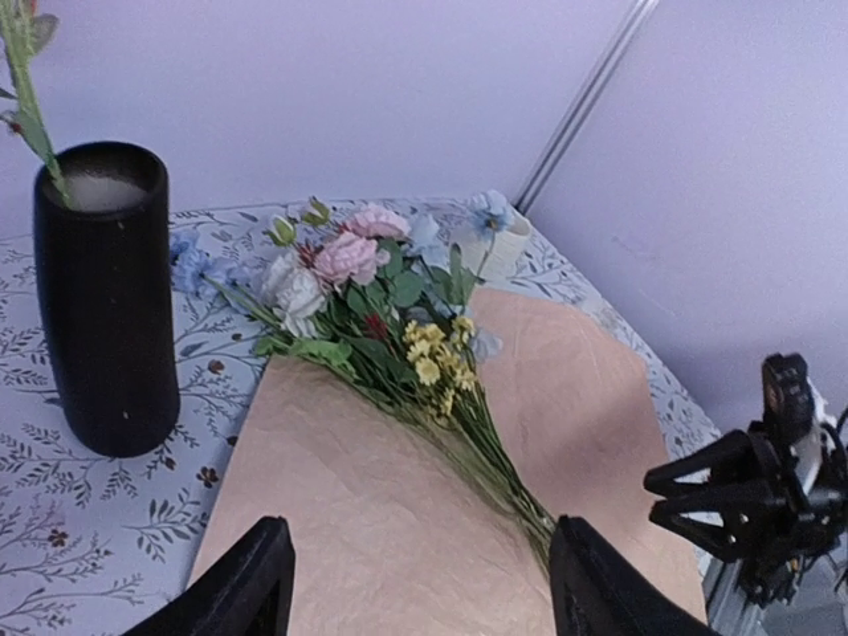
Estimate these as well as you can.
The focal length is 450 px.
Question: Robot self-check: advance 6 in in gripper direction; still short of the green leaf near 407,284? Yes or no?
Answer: Yes.

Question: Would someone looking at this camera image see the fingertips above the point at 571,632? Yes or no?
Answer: Yes.

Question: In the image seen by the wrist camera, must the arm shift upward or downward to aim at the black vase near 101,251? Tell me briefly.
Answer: Up.

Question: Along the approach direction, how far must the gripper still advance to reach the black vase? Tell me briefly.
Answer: Something like 3.9 in.

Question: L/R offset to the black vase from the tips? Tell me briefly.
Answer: Around 5.6 in to the left.

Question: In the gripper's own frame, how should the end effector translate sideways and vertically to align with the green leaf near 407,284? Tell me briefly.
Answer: Move 0.5 in to the left and 3.1 in down.

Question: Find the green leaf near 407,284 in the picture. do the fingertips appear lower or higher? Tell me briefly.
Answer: The fingertips are lower in the picture.

